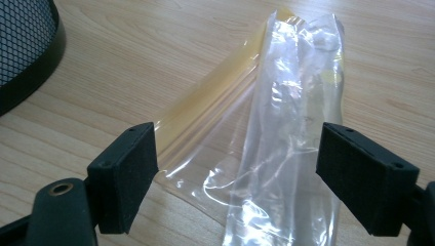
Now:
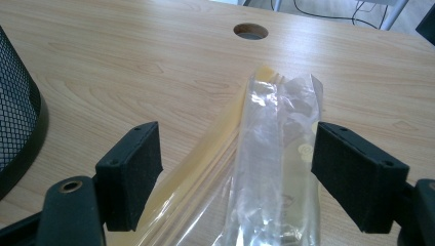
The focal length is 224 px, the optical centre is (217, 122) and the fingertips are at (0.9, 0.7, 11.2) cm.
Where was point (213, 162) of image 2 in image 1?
[233, 86]
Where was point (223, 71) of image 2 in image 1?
[241, 12]
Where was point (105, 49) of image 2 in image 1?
out of view
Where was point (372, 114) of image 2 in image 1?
[392, 60]
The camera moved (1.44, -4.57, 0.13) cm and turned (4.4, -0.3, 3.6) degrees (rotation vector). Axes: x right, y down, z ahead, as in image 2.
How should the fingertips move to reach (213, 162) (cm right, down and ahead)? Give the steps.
Same point in image 1: (233, 86)
Lens distortion: small
Without the rotation = (233, 86) rotated by (-4.4, 0.3, -3.6) degrees = (232, 102)
Disparity in y = 102 - 162 = -60 px
Pixels from centre = 102 - 122 = -20 px
Depth = (focal length * move down - pixels from centre * move ahead) / disparity = (224 * (-4.57) - (-20) * 0.13) / (-60) = (-1023.68 - (-2.6)) / (-60) = -1021.08 / (-60) = 17.0 cm
Right of the camera = (x - centre x) * depth / focal length = (213 - 217) * 17.0 / 224 = -0.3 cm
Down from the camera = (y - centre y) * depth / focal length = (162 - 122) * 17.0 / 224 = 3.0 cm
Offset = (right, down, depth) - fingertips = (-0.3, 3.0, 17.0) - (0.9, 0.7, 11.2) = (-1.2, 2.3, 5.8) cm
Is that point where the fingertips would close? no
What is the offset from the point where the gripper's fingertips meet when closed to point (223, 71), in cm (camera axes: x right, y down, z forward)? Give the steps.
Same point in image 1: (241, 12)
Lens distortion: small
Without the rotation = (241, 12) rotated by (-4.4, 0.3, -3.6) degrees = (235, 31)
Disparity in y = 31 - 71 = -40 px
Pixels from centre = 31 - 122 = -91 px
Depth = (focal length * move down - pixels from centre * move ahead) / disparity = (224 * (-4.57) - (-91) * 0.13) / (-40) = (-1023.68 - (-11.83)) / (-40) = -1011.85 / (-40) = 25.3 cm
Right of the camera = (x - centre x) * depth / focal length = (223 - 217) * 25.3 / 224 = 0.7 cm
Down from the camera = (y - centre y) * depth / focal length = (71 - 122) * 25.3 / 224 = -5.8 cm
Offset = (right, down, depth) - fingertips = (0.7, -5.8, 25.3) - (0.9, 0.7, 11.2) = (-0.2, -6.5, 14.1) cm
Is that point where the fingertips would close? no
